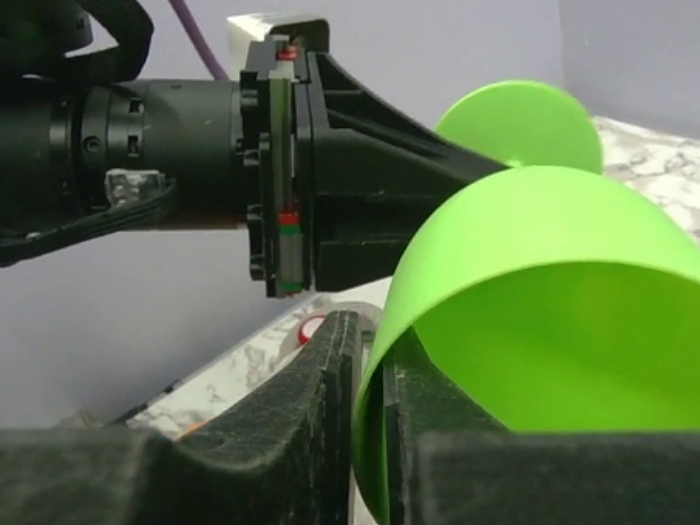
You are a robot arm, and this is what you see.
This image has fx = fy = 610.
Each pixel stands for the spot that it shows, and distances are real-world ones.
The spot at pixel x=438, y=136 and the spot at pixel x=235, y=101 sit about 7.4 cm from each other.
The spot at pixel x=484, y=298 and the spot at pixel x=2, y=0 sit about 16.7 cm from each other.
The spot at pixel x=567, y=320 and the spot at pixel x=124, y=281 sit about 52.2 cm from each other.
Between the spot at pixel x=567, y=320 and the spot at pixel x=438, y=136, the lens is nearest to the spot at pixel x=567, y=320.
